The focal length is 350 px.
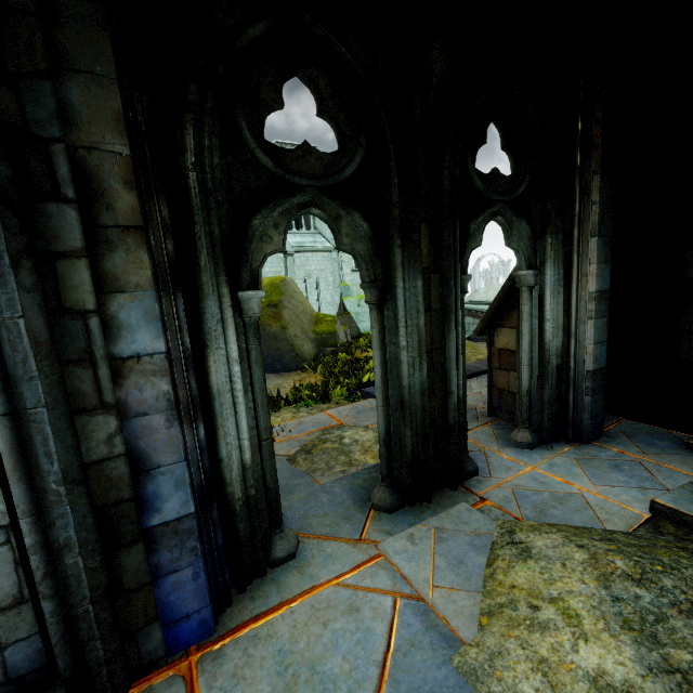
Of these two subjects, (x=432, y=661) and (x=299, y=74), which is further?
(x=299, y=74)

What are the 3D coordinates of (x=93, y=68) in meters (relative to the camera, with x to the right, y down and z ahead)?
(-1.23, -1.35, 1.68)

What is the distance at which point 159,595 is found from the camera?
209 centimetres

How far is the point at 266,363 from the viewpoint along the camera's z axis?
1176cm

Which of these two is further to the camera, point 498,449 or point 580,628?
point 498,449

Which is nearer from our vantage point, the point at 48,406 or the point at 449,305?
the point at 48,406

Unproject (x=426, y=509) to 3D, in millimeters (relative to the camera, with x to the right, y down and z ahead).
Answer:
(773, 1582, 3363)

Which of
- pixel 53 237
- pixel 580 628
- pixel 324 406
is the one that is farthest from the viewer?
pixel 324 406

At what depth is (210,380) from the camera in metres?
2.30

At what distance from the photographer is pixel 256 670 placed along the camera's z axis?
2.04 meters

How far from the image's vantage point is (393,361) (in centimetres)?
328

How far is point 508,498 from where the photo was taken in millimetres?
3463

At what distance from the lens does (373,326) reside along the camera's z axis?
3.17 metres

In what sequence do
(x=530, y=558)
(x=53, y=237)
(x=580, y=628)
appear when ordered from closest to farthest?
(x=53, y=237)
(x=580, y=628)
(x=530, y=558)

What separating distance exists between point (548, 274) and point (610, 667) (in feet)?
11.7

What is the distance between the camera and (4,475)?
1.80 metres

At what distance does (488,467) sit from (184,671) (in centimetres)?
335

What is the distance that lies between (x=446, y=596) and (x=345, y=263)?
103 ft

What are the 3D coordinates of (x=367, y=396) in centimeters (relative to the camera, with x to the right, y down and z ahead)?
(43, 102, 702)

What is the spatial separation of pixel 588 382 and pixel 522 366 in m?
0.81

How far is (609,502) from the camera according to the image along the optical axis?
3277 millimetres

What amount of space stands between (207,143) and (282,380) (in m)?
8.64

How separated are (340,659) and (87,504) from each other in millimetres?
1701
